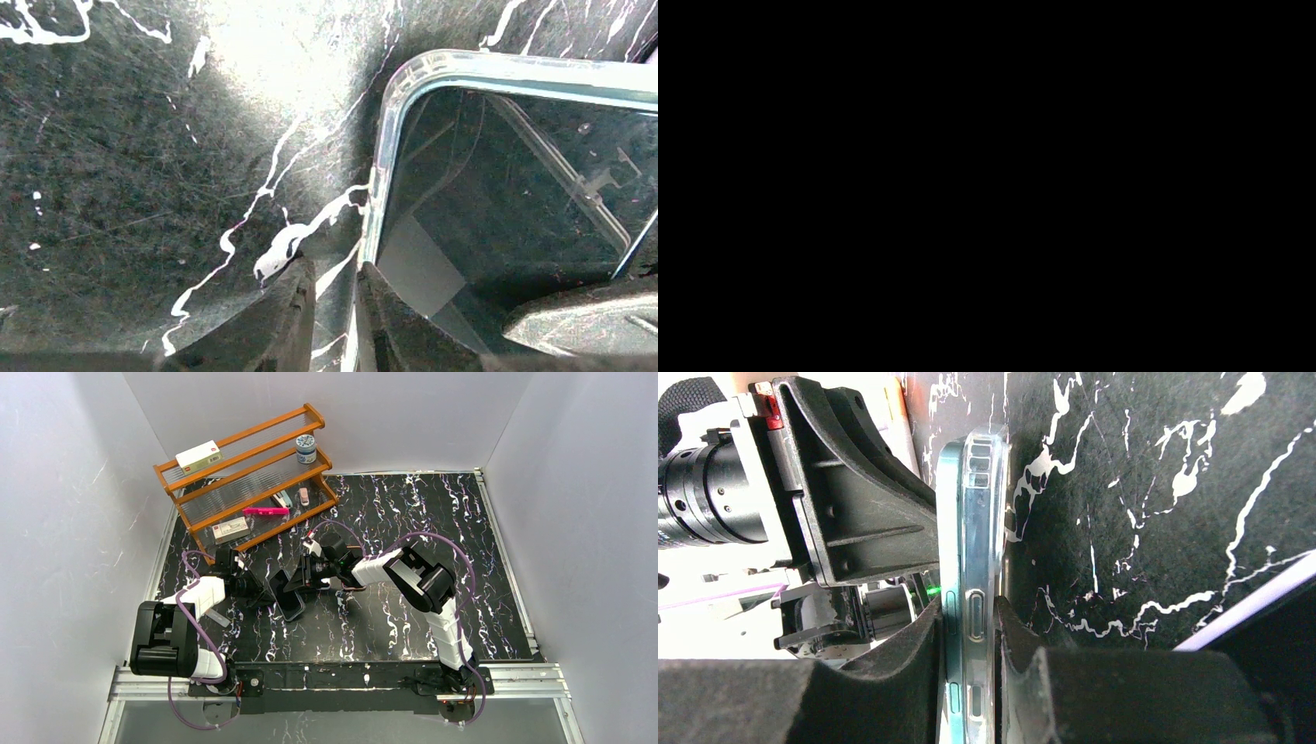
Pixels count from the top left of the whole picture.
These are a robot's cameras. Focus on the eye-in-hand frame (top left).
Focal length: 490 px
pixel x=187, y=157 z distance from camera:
104 millimetres
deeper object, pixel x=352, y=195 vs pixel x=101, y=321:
pixel x=352, y=195
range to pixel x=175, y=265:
120 millimetres
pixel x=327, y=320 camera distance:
177 millimetres
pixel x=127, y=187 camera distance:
100 millimetres
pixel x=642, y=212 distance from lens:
132 millimetres
